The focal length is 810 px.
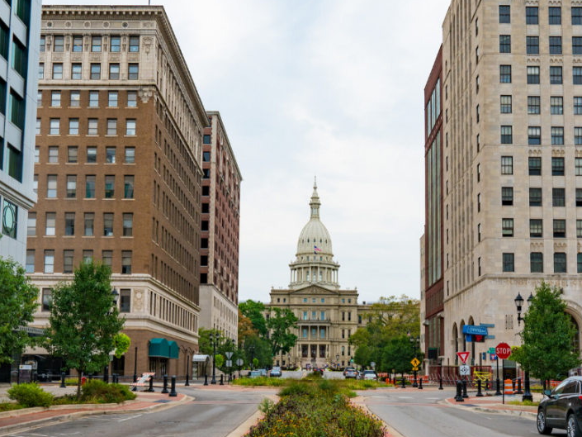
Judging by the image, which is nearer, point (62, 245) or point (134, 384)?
point (134, 384)

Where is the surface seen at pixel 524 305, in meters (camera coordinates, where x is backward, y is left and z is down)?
(-68.59, -19.69, 7.31)

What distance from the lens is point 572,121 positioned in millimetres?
70643

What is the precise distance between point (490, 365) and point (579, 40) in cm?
2959

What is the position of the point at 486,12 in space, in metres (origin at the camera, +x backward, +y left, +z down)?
(-72.17, -17.39, -18.27)

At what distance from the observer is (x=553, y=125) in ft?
232

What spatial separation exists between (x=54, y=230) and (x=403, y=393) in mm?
39130

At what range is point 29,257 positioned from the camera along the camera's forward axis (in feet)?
256

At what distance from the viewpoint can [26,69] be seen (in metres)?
47.5

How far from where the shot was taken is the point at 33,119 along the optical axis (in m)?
48.1

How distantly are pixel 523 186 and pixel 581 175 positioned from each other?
502cm

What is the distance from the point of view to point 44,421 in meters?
26.5

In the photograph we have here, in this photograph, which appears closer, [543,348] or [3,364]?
[543,348]

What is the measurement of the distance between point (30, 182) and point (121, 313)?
106 ft

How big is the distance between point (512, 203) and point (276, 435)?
198 ft

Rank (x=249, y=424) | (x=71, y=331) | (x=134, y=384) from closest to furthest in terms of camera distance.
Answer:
(x=249, y=424) → (x=71, y=331) → (x=134, y=384)

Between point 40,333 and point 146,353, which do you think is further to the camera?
point 146,353

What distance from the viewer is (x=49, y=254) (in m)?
78.5

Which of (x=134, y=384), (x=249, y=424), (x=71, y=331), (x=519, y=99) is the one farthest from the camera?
(x=519, y=99)

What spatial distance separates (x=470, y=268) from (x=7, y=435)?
2334 inches

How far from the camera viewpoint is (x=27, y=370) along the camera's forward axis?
189ft

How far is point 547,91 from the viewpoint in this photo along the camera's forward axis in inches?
2801

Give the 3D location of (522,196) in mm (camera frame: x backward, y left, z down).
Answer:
(-69960, -19965, -1918)
